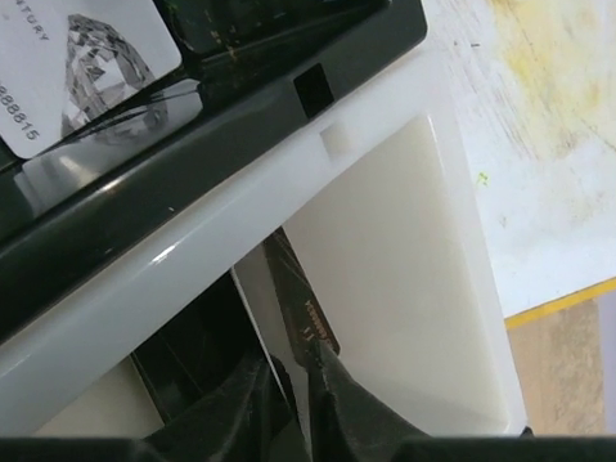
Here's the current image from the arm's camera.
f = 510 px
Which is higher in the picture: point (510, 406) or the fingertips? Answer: The fingertips
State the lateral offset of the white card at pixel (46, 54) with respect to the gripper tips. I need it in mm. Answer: 59 left
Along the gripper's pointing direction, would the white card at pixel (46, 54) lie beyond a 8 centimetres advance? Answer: No
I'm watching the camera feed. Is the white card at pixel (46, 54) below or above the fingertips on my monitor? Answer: Above
